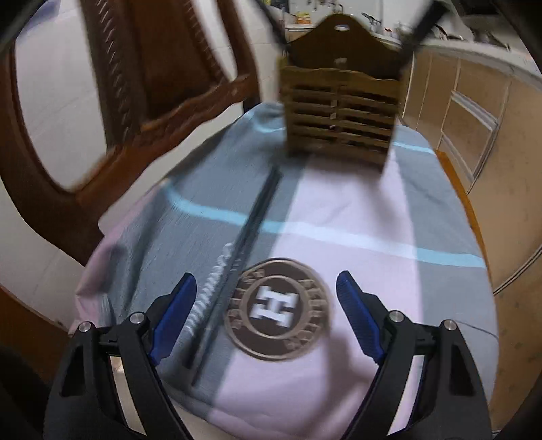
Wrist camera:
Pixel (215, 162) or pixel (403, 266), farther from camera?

pixel (215, 162)

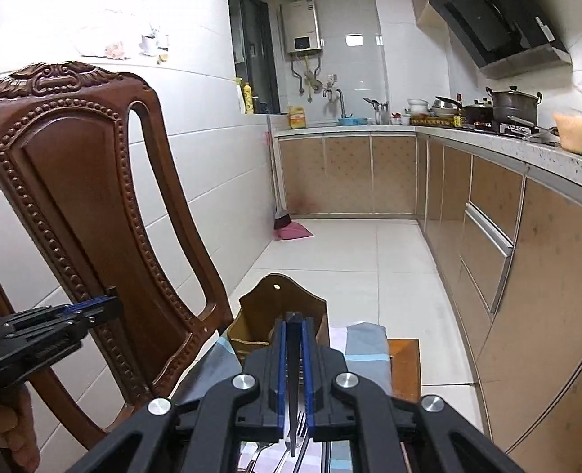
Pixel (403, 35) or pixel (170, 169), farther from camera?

pixel (403, 35)

